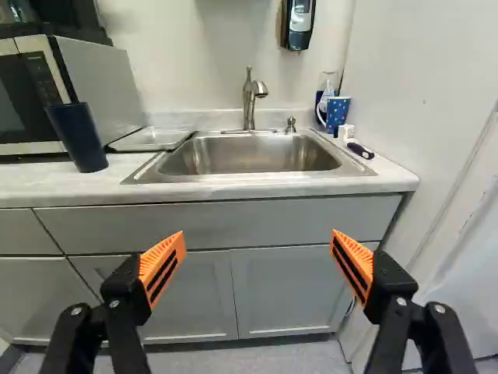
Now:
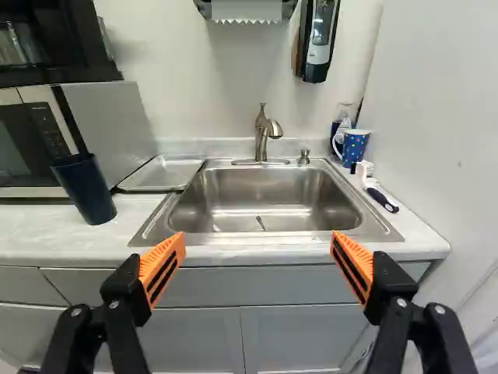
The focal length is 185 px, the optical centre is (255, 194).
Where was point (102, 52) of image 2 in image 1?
[93, 15]
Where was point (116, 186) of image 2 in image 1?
[107, 145]
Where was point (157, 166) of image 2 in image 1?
[147, 134]
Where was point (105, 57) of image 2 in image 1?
[96, 21]
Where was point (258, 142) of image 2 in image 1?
[246, 109]
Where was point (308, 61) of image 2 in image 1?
[291, 28]
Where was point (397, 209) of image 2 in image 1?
[372, 155]
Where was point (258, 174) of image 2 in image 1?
[247, 141]
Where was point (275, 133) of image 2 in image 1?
[261, 91]
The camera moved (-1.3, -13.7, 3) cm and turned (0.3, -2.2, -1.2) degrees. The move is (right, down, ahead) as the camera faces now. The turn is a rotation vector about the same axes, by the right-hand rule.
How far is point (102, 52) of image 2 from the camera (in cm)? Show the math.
Same point in image 1: (93, 15)
Lens distortion: too large to triangulate
Depth ~ 51.3 cm
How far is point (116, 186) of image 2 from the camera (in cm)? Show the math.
Same point in image 1: (107, 145)
Lens distortion: small
With the camera's turn undone = (107, 145) rotated by (-0.3, 2.2, 1.2) degrees = (120, 145)
Parallax in y = 145 - 186 = -41 px
Pixels from centre = 145 - 194 = -49 px
Depth = (focal length * move down - pixels from centre * move ahead) / parallax = (185 * (-13.7) - (-49) * 3) / (-41) = (-2534.5 - (-147)) / (-41) = -2387.5 / (-41) = 58.2 cm
